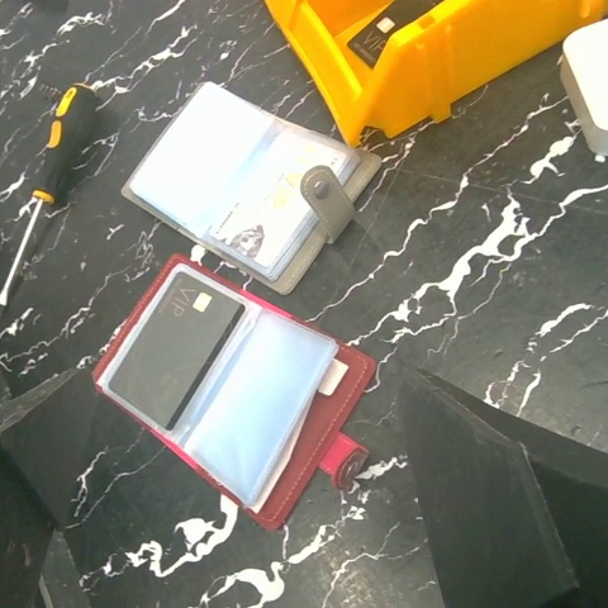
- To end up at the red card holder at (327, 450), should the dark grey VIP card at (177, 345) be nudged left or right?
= right
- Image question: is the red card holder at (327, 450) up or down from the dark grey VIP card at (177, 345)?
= down
